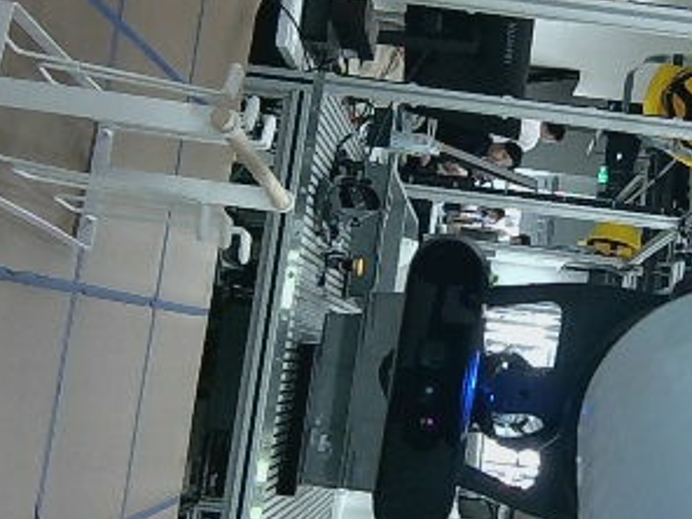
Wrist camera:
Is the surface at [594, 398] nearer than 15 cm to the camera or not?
no

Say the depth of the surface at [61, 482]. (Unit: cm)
approx. 102.5 cm

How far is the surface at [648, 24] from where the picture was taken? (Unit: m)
approx. 1.443 m

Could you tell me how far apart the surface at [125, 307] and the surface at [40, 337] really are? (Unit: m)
approx. 0.195 m

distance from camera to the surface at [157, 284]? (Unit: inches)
approx. 47.9 in

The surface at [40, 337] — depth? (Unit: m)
approx. 0.934 m

